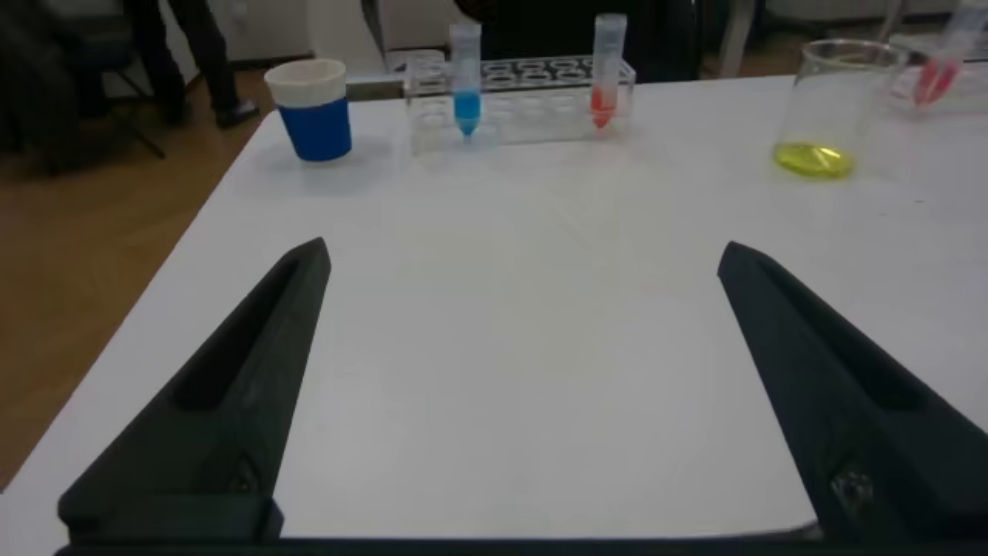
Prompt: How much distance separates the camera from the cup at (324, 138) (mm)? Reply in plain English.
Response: The cup at (324, 138) has a depth from the camera of 508 mm.

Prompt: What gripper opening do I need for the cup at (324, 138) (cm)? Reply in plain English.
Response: In reality, the cup at (324, 138) is 6.4 cm wide.

